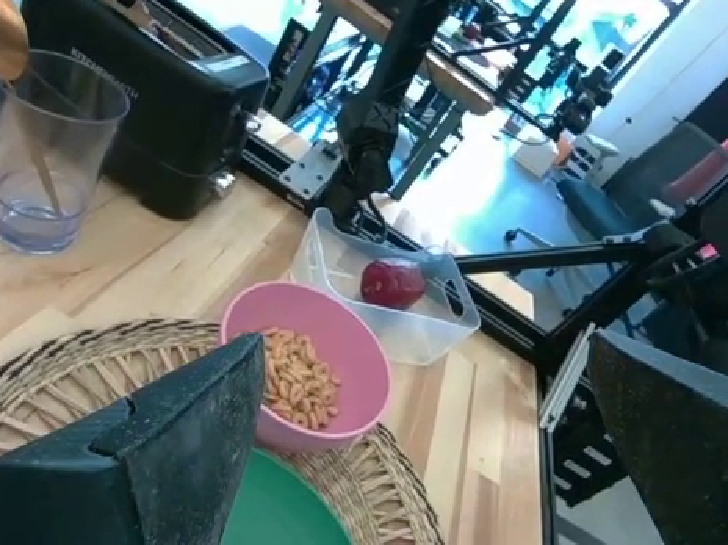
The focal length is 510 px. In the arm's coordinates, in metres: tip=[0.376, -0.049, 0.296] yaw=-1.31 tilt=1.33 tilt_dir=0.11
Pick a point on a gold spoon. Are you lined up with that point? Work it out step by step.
Gold spoon: pixel (0, 30)
Spot straight below the gripper: below the image
Gap right in the image ≈ -0.211 m
Gap up in the image ≈ 0.243 m
Image right, in the arm's axes = (cos(yaw), sin(yaw)) = (cos(-1.31), sin(-1.31)) = (0.258, -0.966)
Image up, in the arm's axes = (-sin(yaw), cos(yaw)) = (0.966, 0.258)
Move = gap right × image right + gap up × image up = -0.211 × (0.258, -0.966) + 0.243 × (0.966, 0.258) = (0.180, 0.267) m
Target = tip + move = (0.376, -0.049) + (0.180, 0.267) = (0.556, 0.218) m
Distance to move = √(0.180² + 0.267²) = 0.322 m
Lined up (within 0.02 m)? 0.322 ≥ 0.02, so no
